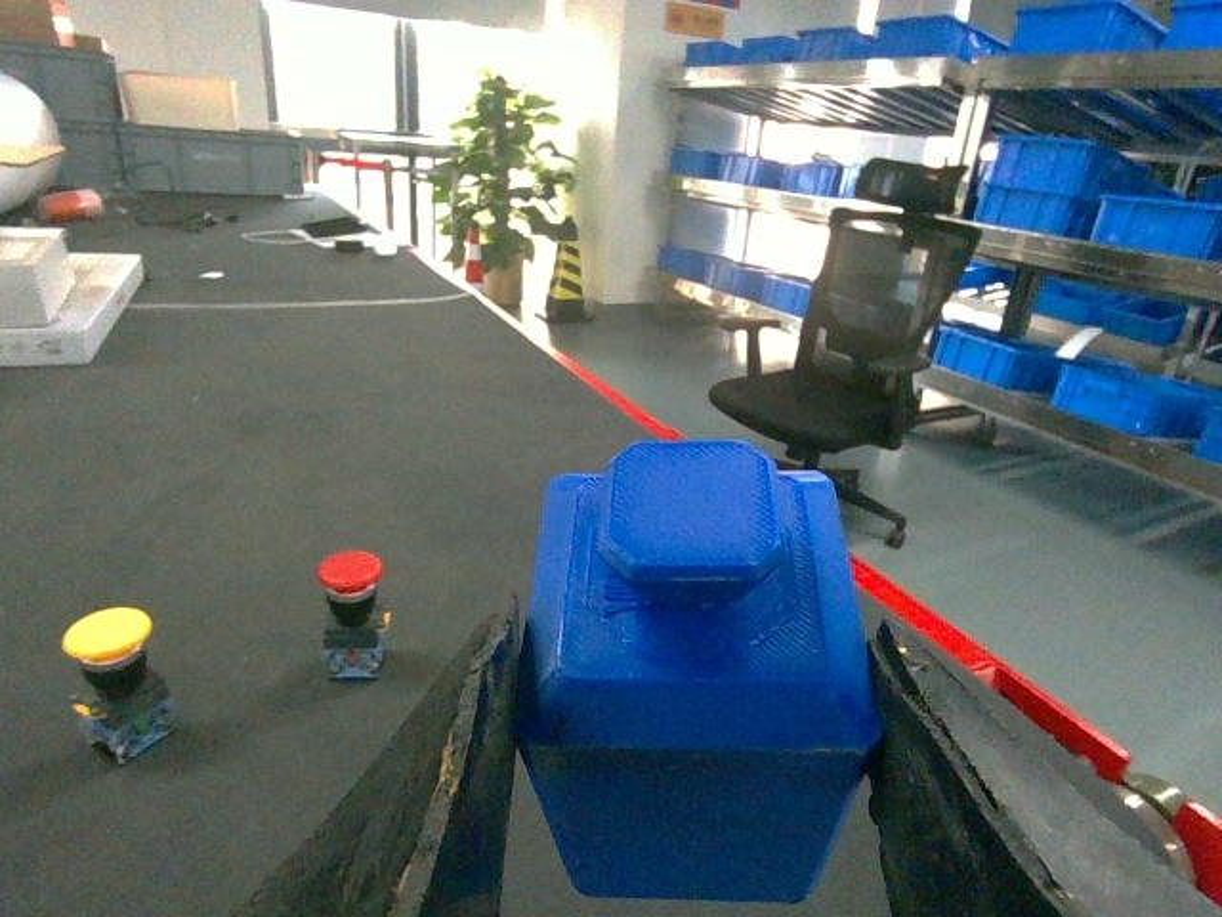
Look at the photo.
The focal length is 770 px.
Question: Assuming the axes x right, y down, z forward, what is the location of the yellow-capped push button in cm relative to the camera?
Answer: -27.0, 8.3, 39.7

